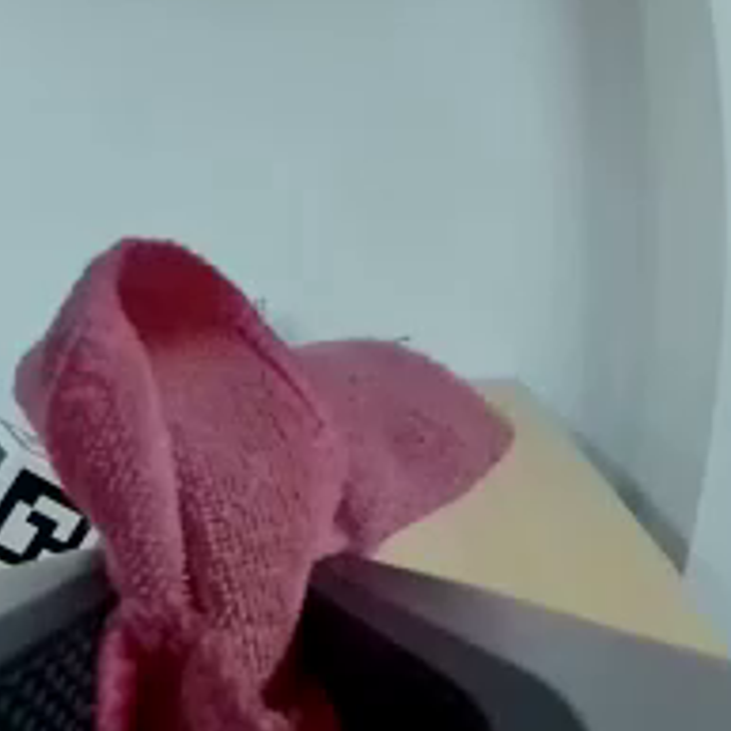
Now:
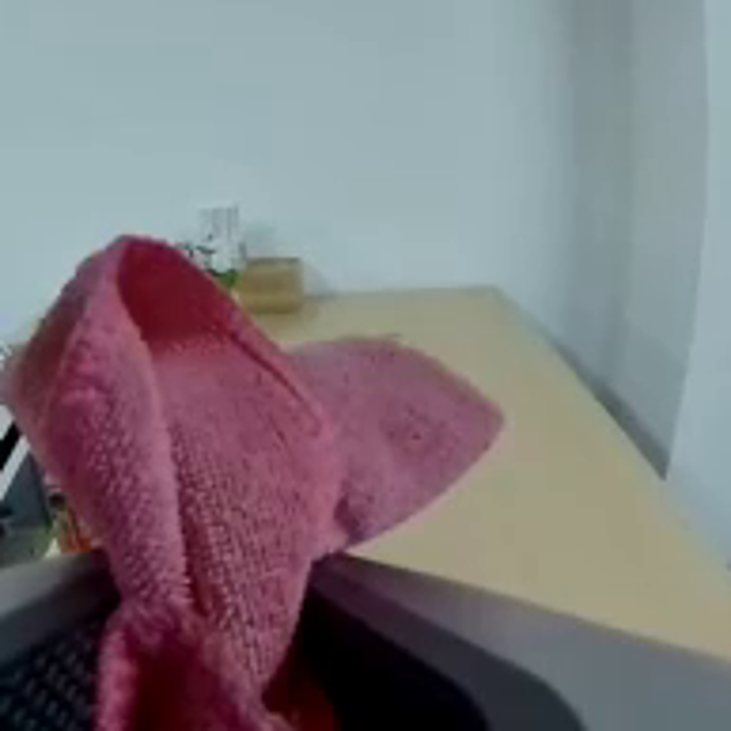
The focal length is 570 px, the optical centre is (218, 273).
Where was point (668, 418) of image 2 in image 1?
[688, 508]
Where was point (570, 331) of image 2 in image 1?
[589, 421]
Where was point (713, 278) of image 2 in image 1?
[730, 369]
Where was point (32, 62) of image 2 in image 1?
[65, 149]
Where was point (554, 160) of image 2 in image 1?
[574, 253]
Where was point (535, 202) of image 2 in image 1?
[555, 294]
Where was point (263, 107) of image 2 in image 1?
[290, 201]
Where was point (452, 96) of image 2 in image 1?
[474, 192]
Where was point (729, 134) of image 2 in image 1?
out of view
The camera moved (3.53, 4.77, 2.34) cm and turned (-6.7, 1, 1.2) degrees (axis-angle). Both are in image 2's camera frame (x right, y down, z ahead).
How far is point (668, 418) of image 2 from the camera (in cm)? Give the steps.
In image 1: (688, 508)
Lens distortion: too large to triangulate
Depth ≈ 93.5 cm
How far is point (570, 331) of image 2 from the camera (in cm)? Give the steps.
In image 1: (589, 421)
Lens distortion: too large to triangulate
Depth ≈ 114.2 cm
